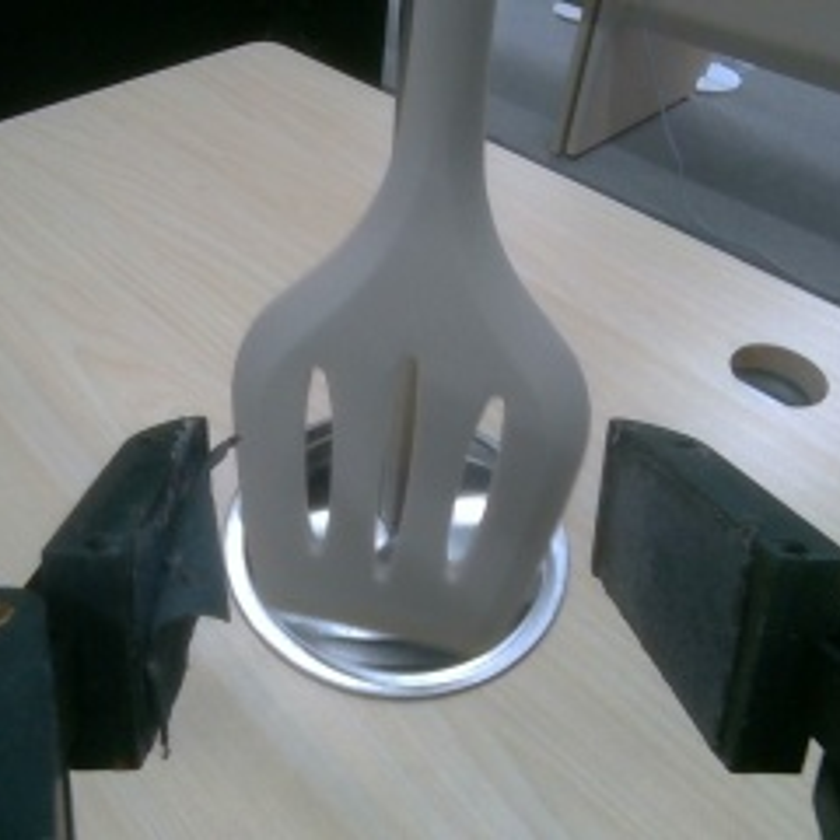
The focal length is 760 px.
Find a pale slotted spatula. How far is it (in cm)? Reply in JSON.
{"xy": [425, 337], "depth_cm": 15.2}
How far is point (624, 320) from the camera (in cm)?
44.1
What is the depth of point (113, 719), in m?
0.072
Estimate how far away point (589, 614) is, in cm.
31.1
